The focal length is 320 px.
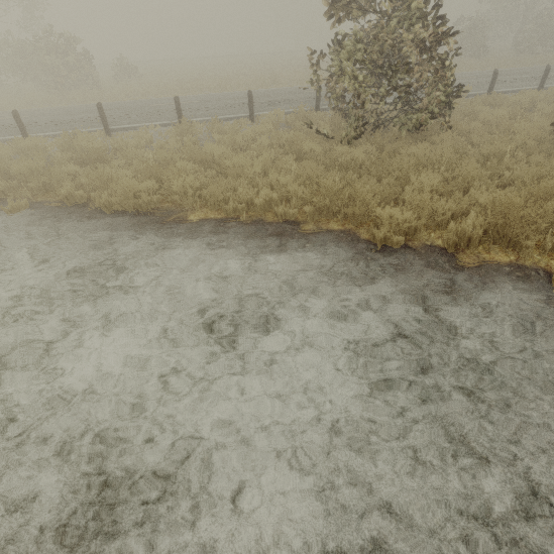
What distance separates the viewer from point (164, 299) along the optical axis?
447 cm

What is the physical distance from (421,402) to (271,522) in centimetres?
172

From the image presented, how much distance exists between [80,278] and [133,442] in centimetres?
304

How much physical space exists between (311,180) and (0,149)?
26.9ft

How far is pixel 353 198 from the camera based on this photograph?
591 centimetres

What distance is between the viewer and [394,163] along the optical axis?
6864mm

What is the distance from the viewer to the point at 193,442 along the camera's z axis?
2922 mm

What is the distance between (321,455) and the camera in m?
2.79

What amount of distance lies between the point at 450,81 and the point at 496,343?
23.1 feet

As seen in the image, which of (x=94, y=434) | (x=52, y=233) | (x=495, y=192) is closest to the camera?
(x=94, y=434)

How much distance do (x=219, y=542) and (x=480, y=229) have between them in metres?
5.16

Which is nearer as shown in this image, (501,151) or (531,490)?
(531,490)

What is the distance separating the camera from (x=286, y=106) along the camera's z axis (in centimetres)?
1346

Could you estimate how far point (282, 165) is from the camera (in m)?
7.47

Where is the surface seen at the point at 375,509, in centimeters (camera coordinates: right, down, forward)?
(75, 177, 247)

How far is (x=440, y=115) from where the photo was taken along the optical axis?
28.9 feet

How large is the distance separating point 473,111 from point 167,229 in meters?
11.1

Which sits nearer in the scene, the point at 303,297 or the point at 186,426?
the point at 186,426

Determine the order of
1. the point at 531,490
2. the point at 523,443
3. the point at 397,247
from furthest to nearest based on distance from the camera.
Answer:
the point at 397,247, the point at 523,443, the point at 531,490

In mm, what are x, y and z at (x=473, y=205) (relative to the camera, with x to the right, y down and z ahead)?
(3496, -1273, 5840)

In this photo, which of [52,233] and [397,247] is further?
[52,233]

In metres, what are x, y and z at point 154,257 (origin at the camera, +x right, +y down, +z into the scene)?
(-2.02, -0.31, 5.29)

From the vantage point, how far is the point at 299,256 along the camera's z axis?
514 cm
